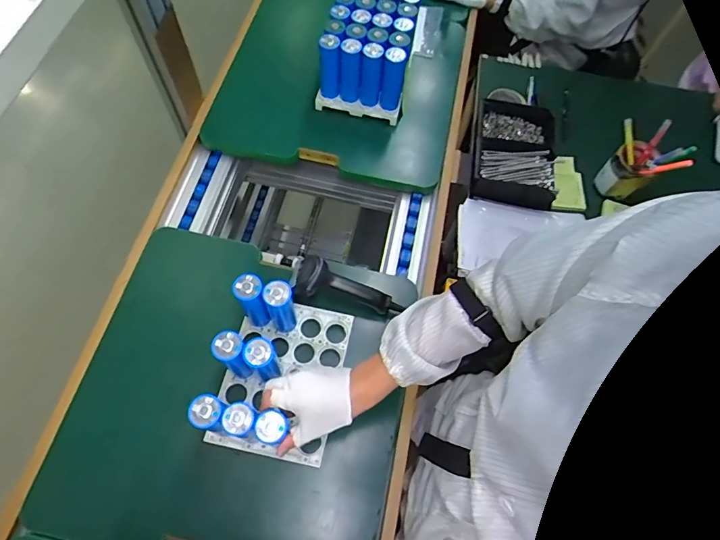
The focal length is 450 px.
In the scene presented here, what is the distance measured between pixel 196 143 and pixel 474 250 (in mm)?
611

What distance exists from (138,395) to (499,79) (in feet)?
3.41

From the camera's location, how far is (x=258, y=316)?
2.345 feet

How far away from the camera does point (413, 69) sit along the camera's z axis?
1.07 metres

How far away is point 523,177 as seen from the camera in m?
0.89

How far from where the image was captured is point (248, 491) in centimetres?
68.0

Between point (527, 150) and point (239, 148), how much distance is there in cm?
59.3

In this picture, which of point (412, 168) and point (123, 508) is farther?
point (412, 168)

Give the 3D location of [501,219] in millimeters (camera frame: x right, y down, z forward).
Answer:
(284, -101, 909)

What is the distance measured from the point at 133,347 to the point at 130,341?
0.040 feet

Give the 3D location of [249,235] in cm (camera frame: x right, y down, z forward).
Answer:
(-32.4, -10.2, 132.5)

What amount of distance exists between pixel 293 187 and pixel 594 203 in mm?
667

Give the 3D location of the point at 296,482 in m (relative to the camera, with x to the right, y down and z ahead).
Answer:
(-0.096, 0.325, 0.689)

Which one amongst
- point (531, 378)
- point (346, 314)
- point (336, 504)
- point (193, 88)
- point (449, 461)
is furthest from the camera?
point (193, 88)

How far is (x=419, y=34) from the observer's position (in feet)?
3.47

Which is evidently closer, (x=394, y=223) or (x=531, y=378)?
(x=531, y=378)

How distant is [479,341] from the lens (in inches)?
21.34

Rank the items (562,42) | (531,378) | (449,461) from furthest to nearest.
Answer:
(562,42), (449,461), (531,378)

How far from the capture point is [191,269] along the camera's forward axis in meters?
0.81

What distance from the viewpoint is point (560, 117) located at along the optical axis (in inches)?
38.53

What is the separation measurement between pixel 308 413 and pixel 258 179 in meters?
0.69

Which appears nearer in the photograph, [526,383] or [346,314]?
[526,383]

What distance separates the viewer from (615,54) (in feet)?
4.02
